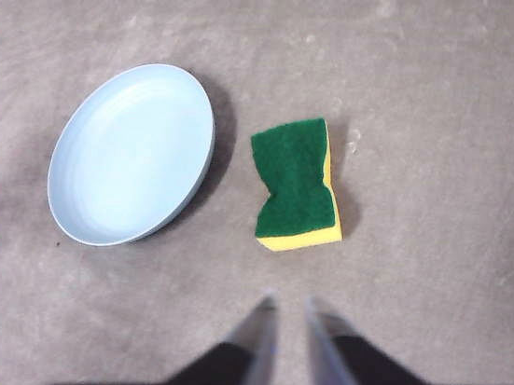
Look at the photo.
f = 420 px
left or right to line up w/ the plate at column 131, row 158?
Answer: Left
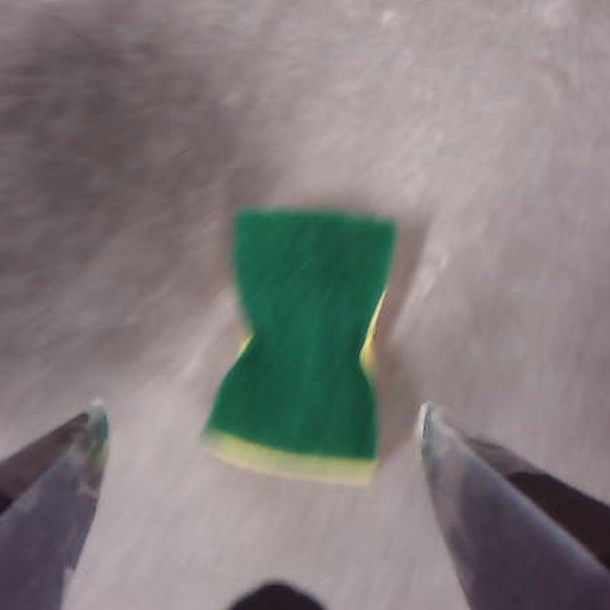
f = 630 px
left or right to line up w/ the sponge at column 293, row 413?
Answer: Right
